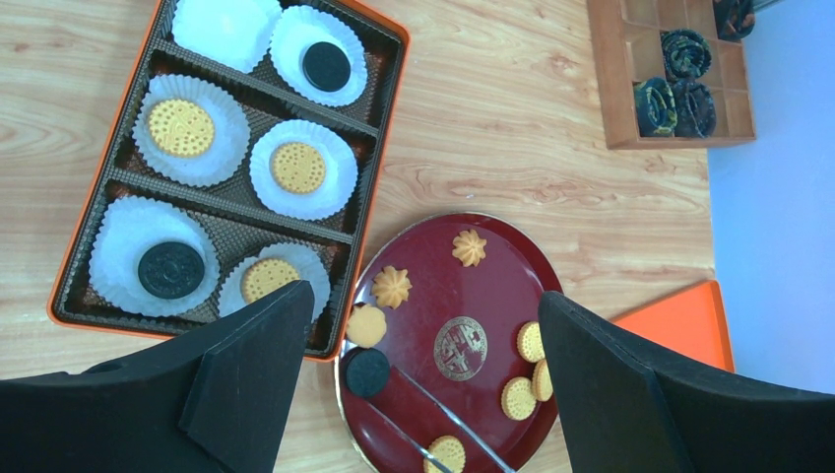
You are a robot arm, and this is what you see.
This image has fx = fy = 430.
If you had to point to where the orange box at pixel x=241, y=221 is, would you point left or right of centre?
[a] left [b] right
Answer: a
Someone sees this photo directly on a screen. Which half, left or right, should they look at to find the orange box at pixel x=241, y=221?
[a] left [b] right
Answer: a
